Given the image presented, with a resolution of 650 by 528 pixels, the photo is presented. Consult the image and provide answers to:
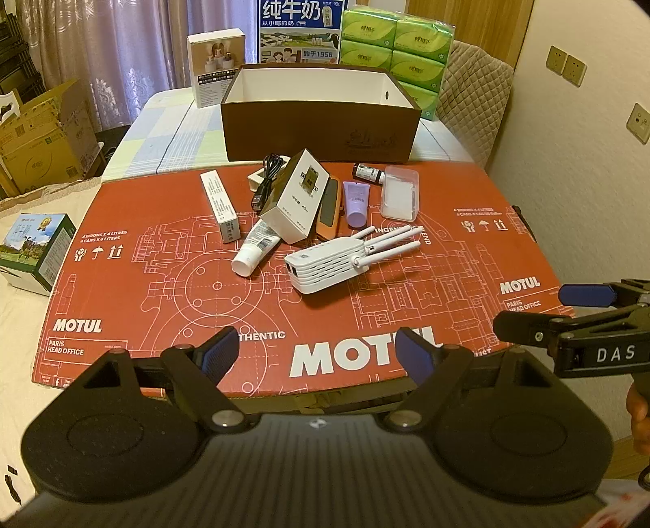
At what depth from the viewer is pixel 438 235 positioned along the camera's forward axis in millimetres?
440

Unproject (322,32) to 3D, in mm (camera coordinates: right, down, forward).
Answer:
(12, -587, 628)

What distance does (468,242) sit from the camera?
435 millimetres

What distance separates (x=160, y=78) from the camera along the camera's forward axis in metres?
1.346

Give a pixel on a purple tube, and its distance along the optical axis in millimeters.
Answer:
(356, 202), 431 millimeters

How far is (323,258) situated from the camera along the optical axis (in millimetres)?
324

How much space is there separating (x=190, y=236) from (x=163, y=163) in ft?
0.738

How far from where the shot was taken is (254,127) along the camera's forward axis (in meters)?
0.473

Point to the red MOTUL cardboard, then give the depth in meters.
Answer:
(162, 293), 0.346 meters

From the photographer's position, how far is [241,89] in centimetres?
60.5

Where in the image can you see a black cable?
(267, 178)

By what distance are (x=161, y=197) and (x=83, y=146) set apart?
1006 millimetres

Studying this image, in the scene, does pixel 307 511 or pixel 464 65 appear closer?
pixel 307 511

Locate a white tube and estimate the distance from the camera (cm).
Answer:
(255,250), 36.9 cm

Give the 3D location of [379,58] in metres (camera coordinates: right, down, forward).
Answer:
(0.152, -0.492, 0.618)

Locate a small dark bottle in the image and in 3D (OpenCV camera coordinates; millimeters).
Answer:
[367,173], at (84, -144, 496)

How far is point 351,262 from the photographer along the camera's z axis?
1.103 feet

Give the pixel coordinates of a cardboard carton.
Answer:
(36, 134)

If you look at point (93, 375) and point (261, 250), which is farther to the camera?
point (261, 250)

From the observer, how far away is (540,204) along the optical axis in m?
0.865

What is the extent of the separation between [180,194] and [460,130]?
3.118 ft

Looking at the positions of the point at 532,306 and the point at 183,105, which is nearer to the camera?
the point at 532,306

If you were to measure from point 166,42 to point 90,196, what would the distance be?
3.218 ft
